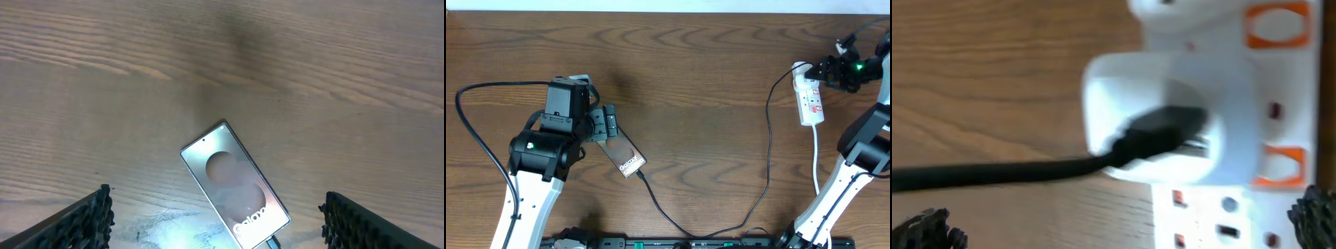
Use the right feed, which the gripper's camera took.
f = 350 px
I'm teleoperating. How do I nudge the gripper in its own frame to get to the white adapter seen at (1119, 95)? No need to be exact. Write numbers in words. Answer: Right: zero centimetres / up: two centimetres / forward: four centimetres.
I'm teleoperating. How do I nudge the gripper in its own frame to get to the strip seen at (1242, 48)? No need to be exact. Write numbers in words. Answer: Right: five centimetres / up: three centimetres / forward: five centimetres.
